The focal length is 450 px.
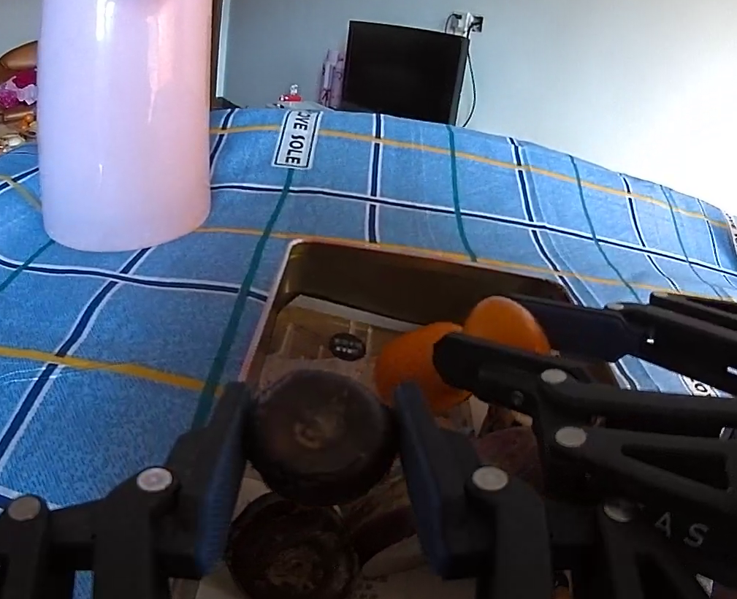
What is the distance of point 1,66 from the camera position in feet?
7.19

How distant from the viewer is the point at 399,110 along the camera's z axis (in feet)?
5.89

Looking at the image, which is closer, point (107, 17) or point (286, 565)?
point (286, 565)

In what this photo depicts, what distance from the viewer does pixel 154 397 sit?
0.562 ft

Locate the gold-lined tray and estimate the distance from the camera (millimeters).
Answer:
[409,265], 228 millimeters

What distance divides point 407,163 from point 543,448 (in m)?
0.36

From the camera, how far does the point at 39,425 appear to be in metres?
0.14

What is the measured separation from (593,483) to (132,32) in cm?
29.2

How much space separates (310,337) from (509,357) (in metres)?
0.12

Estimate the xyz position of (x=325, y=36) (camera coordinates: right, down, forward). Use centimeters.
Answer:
(-23.1, -160.2, 238.6)

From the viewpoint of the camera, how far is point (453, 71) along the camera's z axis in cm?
149.8

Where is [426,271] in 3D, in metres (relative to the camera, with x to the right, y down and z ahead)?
(0.030, -0.014, 0.229)

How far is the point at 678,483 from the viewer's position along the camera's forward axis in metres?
0.07

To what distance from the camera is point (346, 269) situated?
231 millimetres

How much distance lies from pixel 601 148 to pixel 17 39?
4184mm

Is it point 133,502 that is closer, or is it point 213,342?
point 133,502

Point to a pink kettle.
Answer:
(124, 97)

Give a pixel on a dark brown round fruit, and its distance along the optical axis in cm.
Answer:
(318, 437), 10.0 cm

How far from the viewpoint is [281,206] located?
1.171 feet

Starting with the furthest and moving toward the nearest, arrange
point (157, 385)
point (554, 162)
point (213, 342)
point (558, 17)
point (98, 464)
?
point (558, 17) → point (554, 162) → point (213, 342) → point (157, 385) → point (98, 464)

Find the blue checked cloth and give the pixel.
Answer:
(44, 309)
